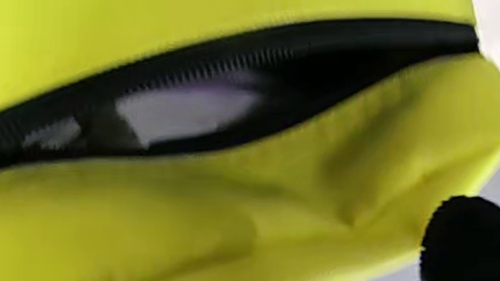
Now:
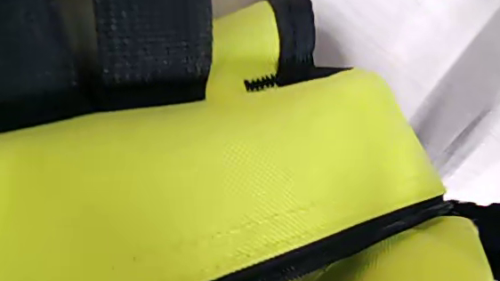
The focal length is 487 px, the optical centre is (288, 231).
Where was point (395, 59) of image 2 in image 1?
out of view
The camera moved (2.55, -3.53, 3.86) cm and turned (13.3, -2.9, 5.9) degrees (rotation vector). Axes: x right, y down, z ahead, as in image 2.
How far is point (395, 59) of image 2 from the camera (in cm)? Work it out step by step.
In image 1: out of view, so can't triangulate
Depth by eye ~ 20.3 cm
